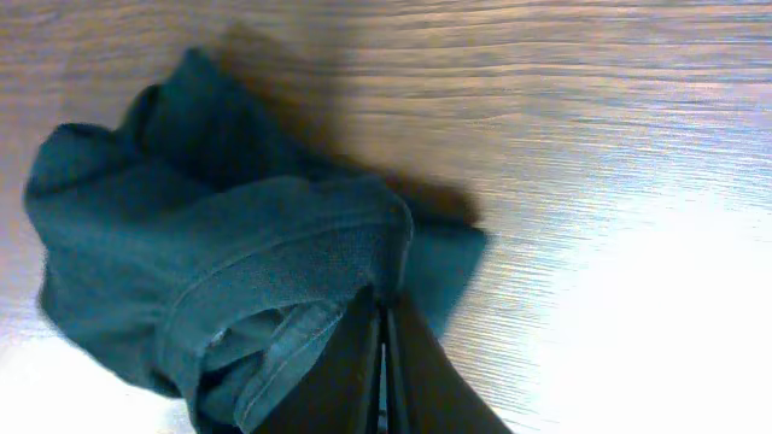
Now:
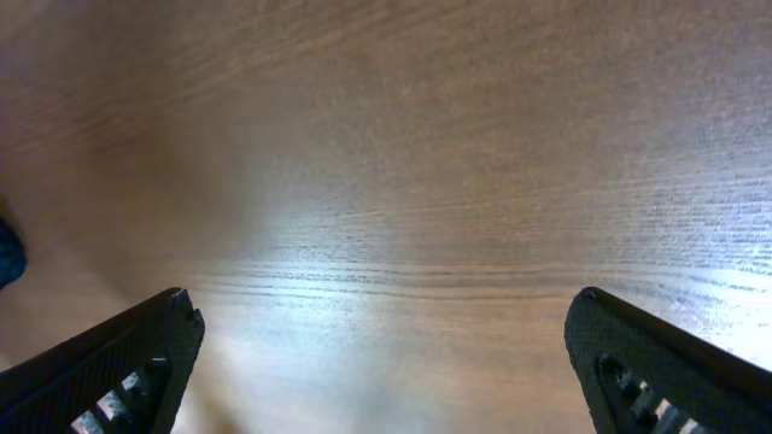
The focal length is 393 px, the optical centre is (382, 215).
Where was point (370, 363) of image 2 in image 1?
out of view
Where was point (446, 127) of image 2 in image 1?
out of view
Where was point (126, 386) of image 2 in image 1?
on the gripper
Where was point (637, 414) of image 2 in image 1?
on the gripper
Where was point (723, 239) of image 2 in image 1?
out of view
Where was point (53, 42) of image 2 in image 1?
out of view
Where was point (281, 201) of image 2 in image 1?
[475, 301]
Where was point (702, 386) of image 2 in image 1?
on the gripper
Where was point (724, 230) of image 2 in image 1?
out of view
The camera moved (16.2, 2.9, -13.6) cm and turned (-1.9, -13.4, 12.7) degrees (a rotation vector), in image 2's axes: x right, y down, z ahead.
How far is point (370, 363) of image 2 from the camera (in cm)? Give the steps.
In image 1: out of view, so can't triangulate
Estimated depth ≈ 33.6 cm
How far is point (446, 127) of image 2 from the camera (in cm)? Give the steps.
In image 1: out of view, so can't triangulate
Estimated depth ≈ 21.8 cm
